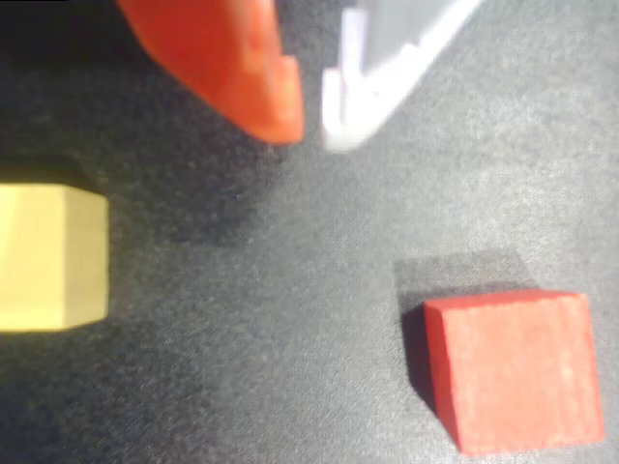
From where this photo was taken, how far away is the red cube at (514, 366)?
11.8 cm
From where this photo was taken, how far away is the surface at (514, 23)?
14.5 cm
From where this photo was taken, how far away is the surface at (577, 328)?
11.9 cm
